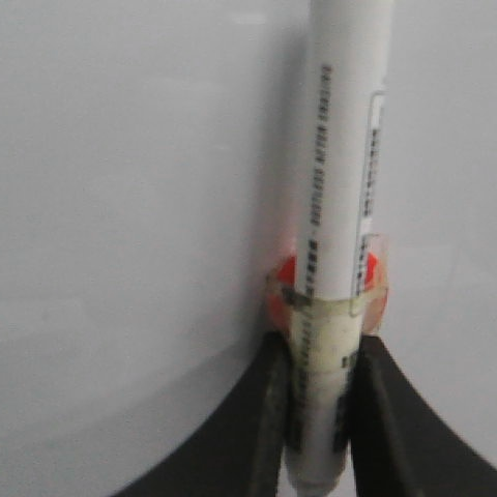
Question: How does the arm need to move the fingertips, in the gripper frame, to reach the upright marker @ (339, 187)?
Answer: right 3 mm, up 47 mm, back 12 mm

